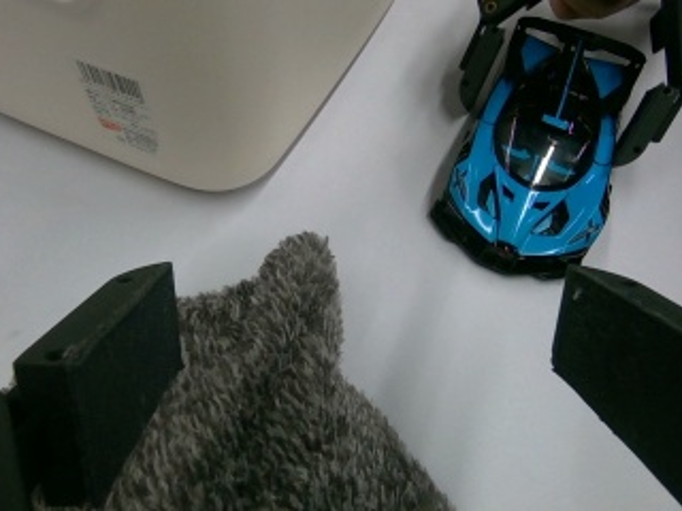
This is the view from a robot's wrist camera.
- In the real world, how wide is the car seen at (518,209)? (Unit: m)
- Roughly 0.061 m.
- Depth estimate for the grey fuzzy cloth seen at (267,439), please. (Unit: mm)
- About 113 mm from the camera.
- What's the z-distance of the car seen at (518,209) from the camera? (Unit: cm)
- Estimated at 19.2 cm.
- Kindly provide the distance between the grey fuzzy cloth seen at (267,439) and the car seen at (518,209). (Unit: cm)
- The distance is about 13.9 cm.
